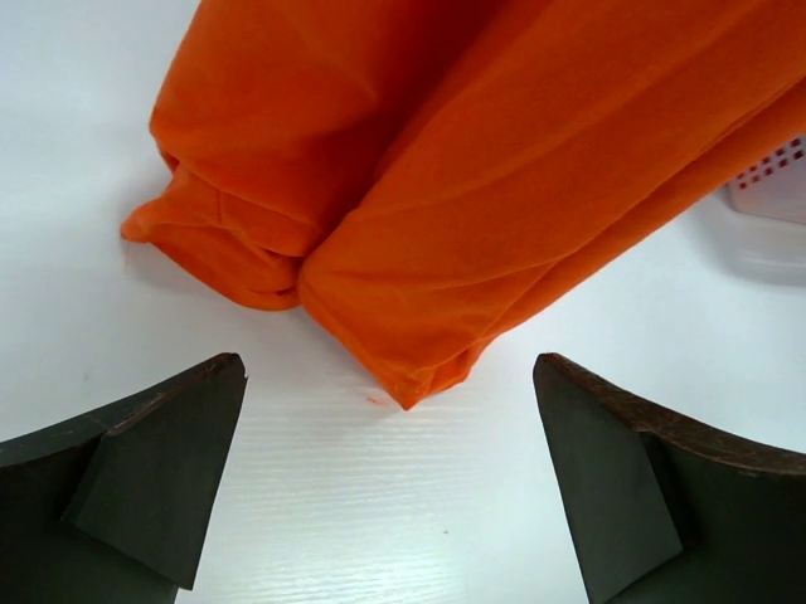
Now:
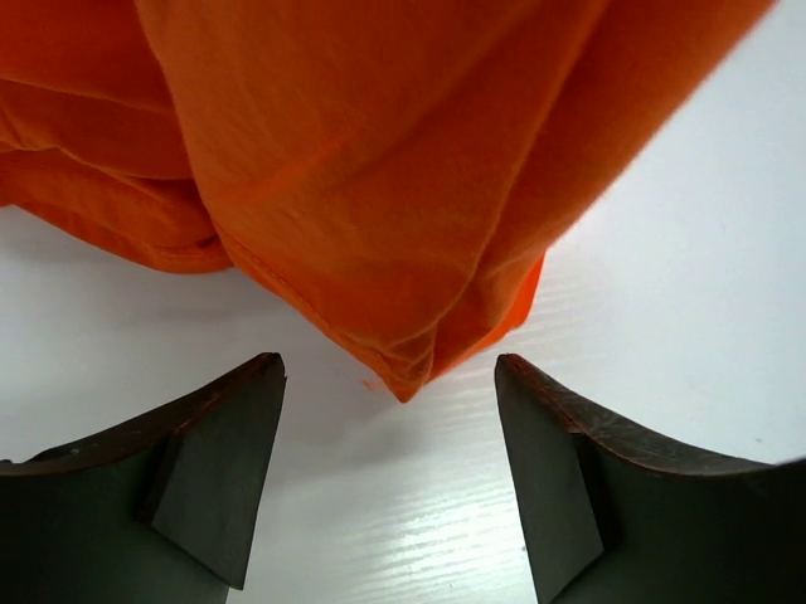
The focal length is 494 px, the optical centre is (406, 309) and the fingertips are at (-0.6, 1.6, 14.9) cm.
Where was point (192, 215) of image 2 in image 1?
[283, 275]
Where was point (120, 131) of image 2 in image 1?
[277, 227]
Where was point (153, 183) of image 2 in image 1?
[271, 253]
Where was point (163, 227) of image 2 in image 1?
[262, 278]
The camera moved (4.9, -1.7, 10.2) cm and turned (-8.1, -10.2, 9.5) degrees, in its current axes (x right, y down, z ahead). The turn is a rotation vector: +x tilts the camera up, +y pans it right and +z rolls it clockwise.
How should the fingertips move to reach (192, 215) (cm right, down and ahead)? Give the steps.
Match in image 1: (283, 275)
Lens distortion: small
Corrected for the turn = (283, 275) rotated by (8.1, 10.2, -9.5) degrees = (362, 219)
Disparity in x = 362 - 192 = 170 px
Pixels from centre = 362 - 406 = -44 px
Depth = (focal length * move right - pixels from centre * move ahead) / disparity = (494 * 4.9 - (-44) * 10.2) / 170 = (2420.6 - (-448.8)) / 170 = 2869.4 / 170 = 16.9 cm
Right of the camera = (x - centre x) * depth / focal length = (192 - 406) * 16.9 / 494 = -7.3 cm
Down from the camera = (y - centre y) * depth / focal length = (215 - 309) * 16.9 / 494 = -3.2 cm
From the fingertips = (right, down, depth) - fingertips = (-7.3, -3.2, 16.9) - (-0.6, 1.6, 14.9) = (-6.7, -4.8, 2.0) cm
Between the fingers? no
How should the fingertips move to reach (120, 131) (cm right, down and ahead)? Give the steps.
Match in image 1: (277, 227)
Lens distortion: small
Corrected for the turn = (277, 227) rotated by (8.1, 10.2, -9.5) degrees = (348, 173)
Disparity in x = 348 - 120 = 228 px
Pixels from centre = 348 - 406 = -58 px
Depth = (focal length * move right - pixels from centre * move ahead) / disparity = (494 * 4.9 - (-58) * 10.2) / 228 = (2420.6 - (-591.6)) / 228 = 3012.2 / 228 = 13.2 cm
Right of the camera = (x - centre x) * depth / focal length = (120 - 406) * 13.2 / 494 = -7.6 cm
Down from the camera = (y - centre y) * depth / focal length = (131 - 309) * 13.2 / 494 = -4.8 cm
From the fingertips = (right, down, depth) - fingertips = (-7.6, -4.8, 13.2) - (-0.6, 1.6, 14.9) = (-7.0, -6.4, -1.7) cm
Between the fingers? no
